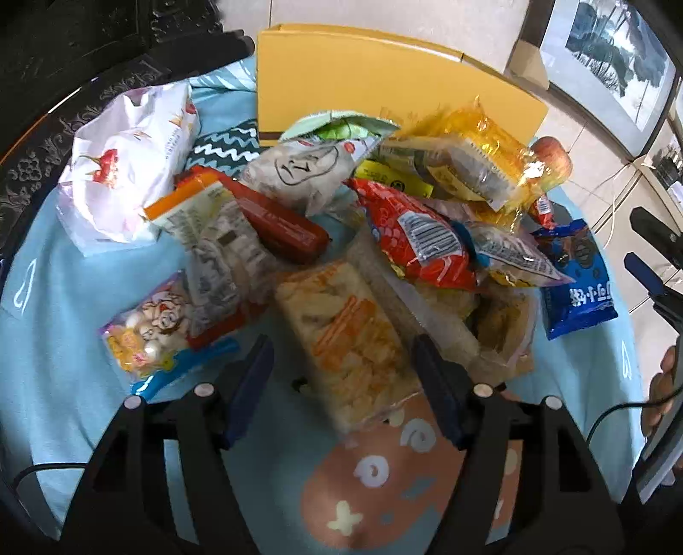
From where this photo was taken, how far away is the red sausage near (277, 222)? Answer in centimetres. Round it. 16 cm
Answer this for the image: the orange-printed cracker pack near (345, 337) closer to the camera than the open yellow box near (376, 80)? yep
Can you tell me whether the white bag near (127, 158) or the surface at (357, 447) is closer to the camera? the surface at (357, 447)
